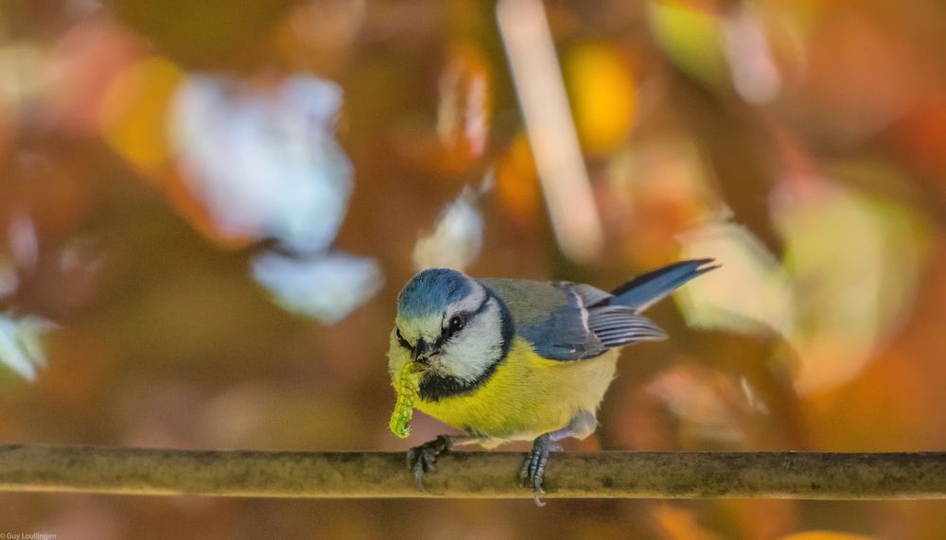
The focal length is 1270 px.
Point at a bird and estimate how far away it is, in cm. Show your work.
Location: (518, 356)
Edges: (396, 387), (714, 268)
Size in the image = sqrt((714 - 396)^2 + (387 - 268)^2) = 340 px
True size: about 9.8 cm
Depth = focal length * true size / size in the image = 1270 * 9.8 / 340 = 36.6 cm
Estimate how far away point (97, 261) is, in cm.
31.9
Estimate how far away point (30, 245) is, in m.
0.32
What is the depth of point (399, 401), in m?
0.33
